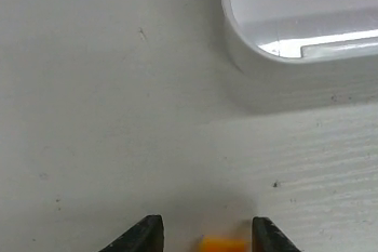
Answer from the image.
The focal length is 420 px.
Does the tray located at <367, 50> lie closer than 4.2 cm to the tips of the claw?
no
